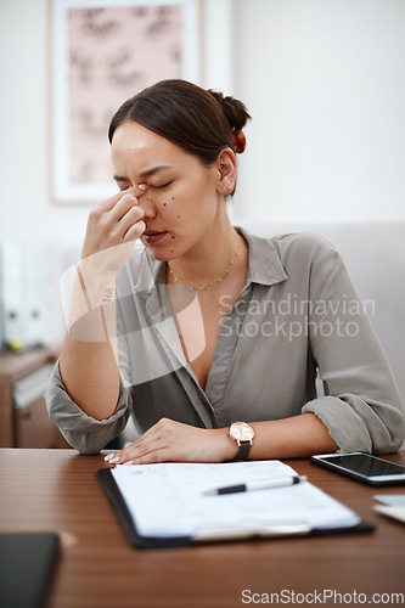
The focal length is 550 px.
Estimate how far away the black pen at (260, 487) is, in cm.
60.7
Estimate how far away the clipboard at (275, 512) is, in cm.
49.9
